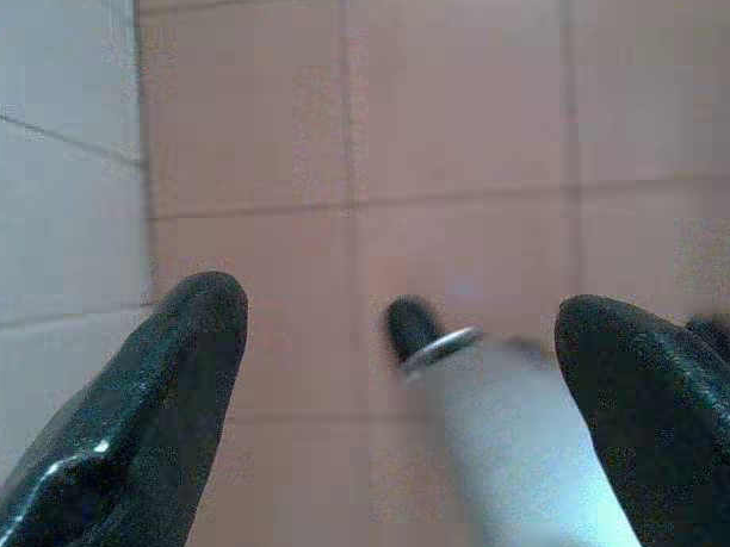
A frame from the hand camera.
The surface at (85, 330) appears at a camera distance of 56.0 centimeters.
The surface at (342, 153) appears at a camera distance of 67.4 centimeters.
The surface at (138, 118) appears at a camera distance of 69.8 centimeters.
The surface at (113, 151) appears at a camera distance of 64.1 centimeters.
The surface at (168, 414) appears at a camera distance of 6.5 centimeters.
